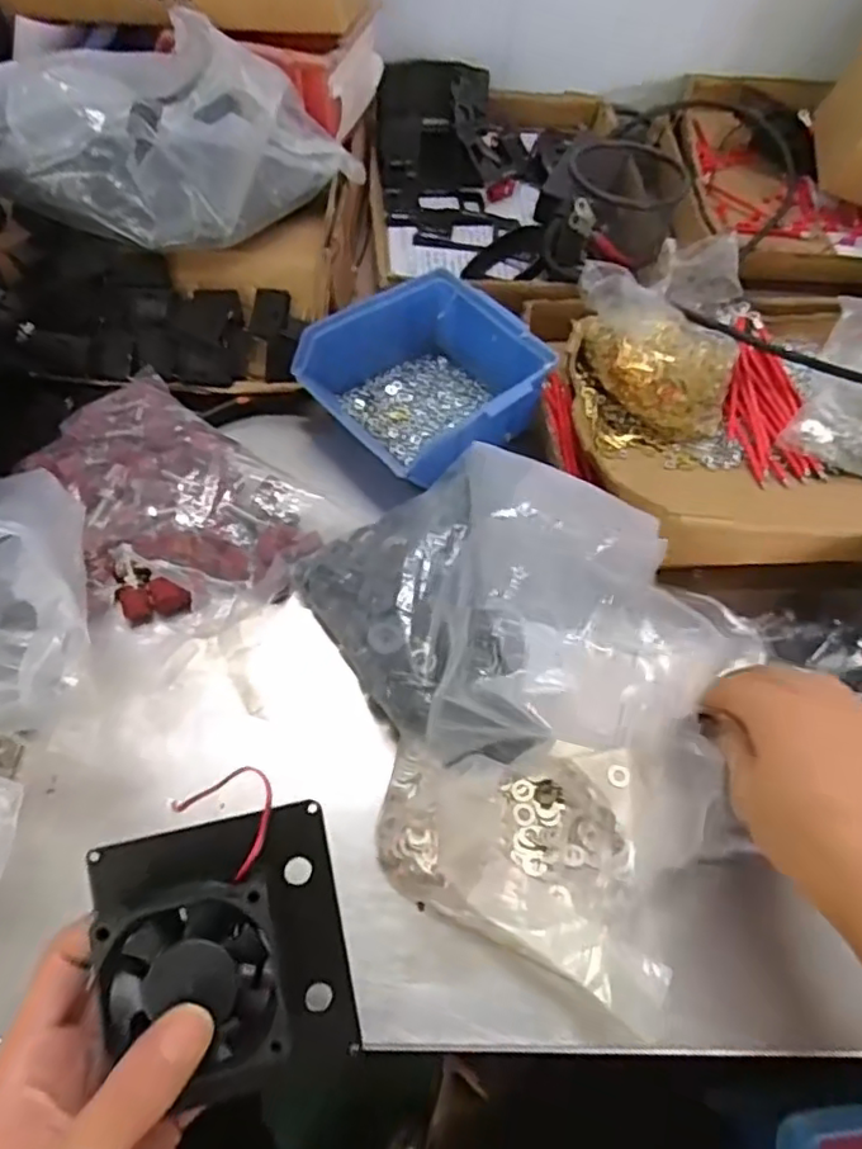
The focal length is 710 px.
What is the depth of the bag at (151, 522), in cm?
42.6
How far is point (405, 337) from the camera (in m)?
0.45
